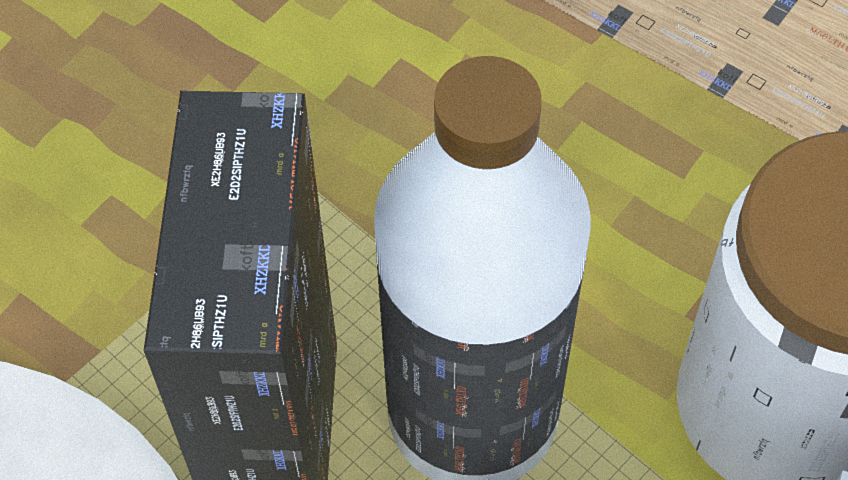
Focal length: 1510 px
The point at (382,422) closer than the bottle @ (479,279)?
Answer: no
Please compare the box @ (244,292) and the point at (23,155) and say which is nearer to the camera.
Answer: box @ (244,292)
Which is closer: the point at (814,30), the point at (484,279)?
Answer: point at (484,279)
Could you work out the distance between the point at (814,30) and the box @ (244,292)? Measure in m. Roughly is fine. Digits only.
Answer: 1.50
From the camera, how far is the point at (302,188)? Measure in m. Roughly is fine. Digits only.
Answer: 0.47
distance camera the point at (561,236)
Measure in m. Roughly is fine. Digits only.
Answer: 0.46
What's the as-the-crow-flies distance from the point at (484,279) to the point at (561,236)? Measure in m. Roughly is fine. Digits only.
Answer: 0.03
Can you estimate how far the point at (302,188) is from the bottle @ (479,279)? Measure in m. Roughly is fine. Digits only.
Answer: 0.06
